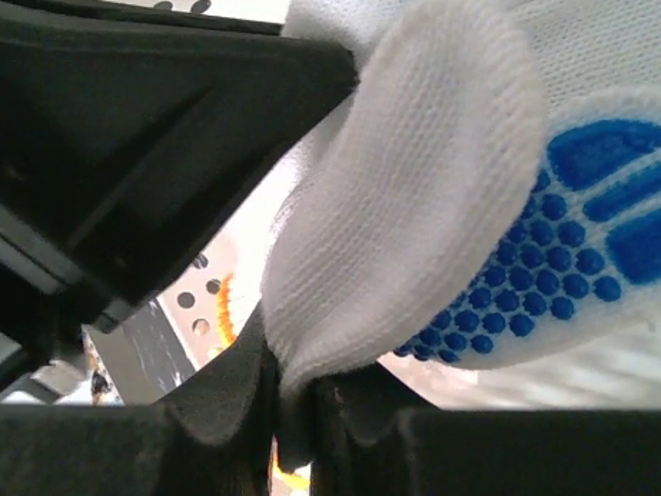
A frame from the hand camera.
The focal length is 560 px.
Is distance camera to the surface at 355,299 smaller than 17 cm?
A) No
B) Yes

B

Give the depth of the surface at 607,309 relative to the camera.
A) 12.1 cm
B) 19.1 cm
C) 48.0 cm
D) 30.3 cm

A

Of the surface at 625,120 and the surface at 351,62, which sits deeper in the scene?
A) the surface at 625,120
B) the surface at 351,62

B

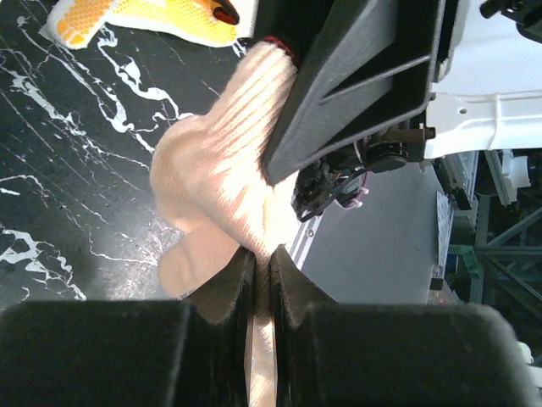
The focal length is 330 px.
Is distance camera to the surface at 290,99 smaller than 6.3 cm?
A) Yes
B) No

B

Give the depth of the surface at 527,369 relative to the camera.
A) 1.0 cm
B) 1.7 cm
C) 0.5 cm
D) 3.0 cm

D

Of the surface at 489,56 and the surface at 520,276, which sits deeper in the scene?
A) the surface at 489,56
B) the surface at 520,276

B

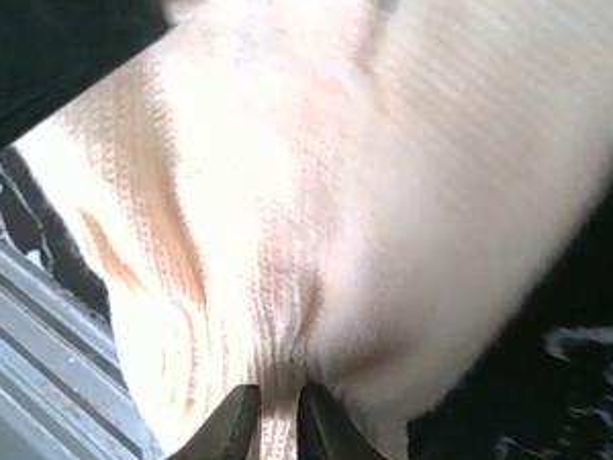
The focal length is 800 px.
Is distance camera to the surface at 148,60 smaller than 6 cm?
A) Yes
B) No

B

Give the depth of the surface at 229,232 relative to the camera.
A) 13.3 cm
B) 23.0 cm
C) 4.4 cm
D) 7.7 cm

A

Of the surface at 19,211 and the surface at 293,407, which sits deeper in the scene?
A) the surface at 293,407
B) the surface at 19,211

B

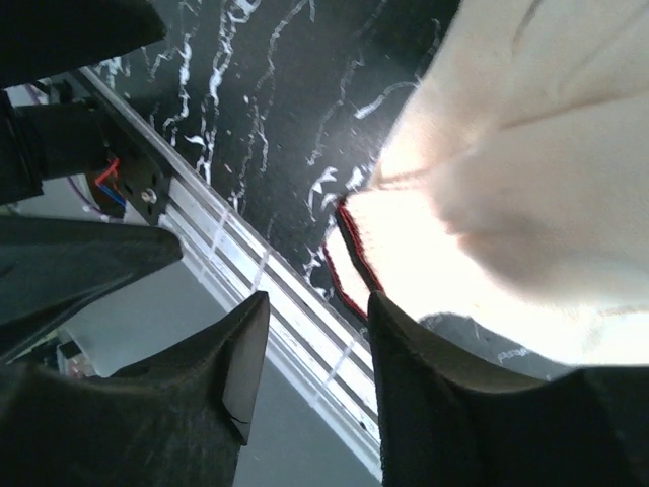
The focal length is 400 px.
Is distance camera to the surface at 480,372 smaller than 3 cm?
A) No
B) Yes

A

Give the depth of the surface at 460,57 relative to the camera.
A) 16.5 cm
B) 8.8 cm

A

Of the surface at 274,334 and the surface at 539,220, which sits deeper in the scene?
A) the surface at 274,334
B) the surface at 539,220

A

